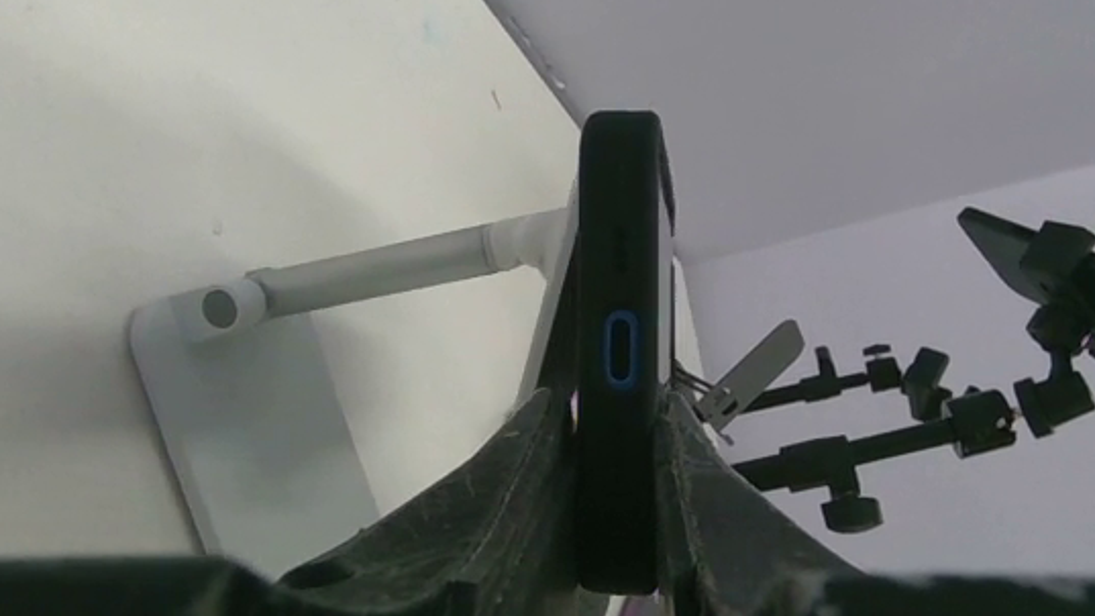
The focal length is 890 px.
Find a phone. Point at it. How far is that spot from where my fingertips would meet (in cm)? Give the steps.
Where the fingertips would meet: pixel (616, 401), depth ≈ 14.9 cm
Phone: pixel (622, 251), depth ≈ 13.0 cm
Ahead = object depth − fingertip depth = 13.0 − 14.9 = -1.9 cm
Right of the fingertips ≈ 0.2 cm
Down from the fingertips ≈ -2.4 cm
Distance = √(ahead² + right² + down²) = √((-1.9)² + 0.2² + (-2.4)²) = 3.1 cm
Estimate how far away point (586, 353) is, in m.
0.128
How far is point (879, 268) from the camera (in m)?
1.056
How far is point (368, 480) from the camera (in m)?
0.286
